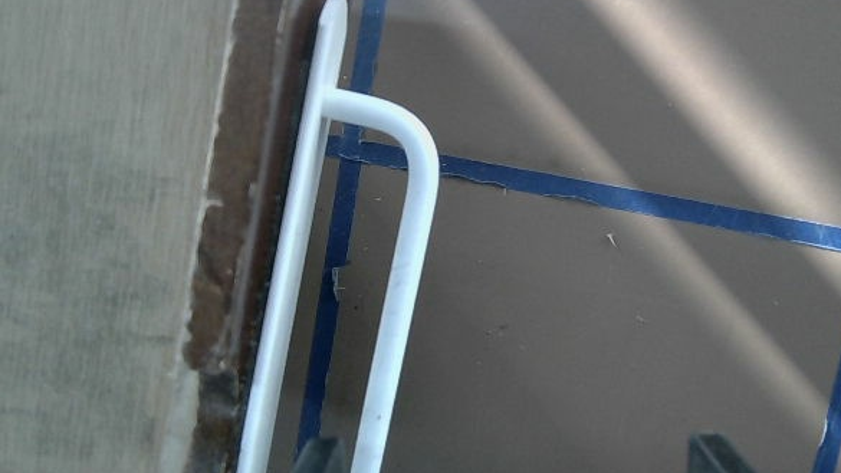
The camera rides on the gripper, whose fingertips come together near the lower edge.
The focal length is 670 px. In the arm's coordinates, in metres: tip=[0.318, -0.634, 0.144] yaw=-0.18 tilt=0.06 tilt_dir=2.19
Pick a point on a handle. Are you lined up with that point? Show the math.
Handle: at (396, 329)
Where the gripper would land: (507, 324)
Offset right in the image ≈ -0.029 m
Offset up in the image ≈ 0.030 m
Image right, in the arm's axes = (cos(yaw), sin(yaw)) = (cos(-0.18), sin(-0.18)) = (0.984, -0.179)
Image up, in the arm's axes = (-sin(yaw), cos(yaw)) = (0.179, 0.984)
Move = offset right * image right + offset up * image up = -0.029 * (0.984, -0.179) + 0.030 * (0.179, 0.984) = (-0.023, 0.035) m
New position = tip + move = (0.318, -0.634) + (-0.023, 0.035) = (0.295, -0.599) m
Distance to move = sqrt((-0.023)^2 + 0.035^2) = 0.042 m
Lined up (within 0.02 m)? 0.042 >= 0.02, so no
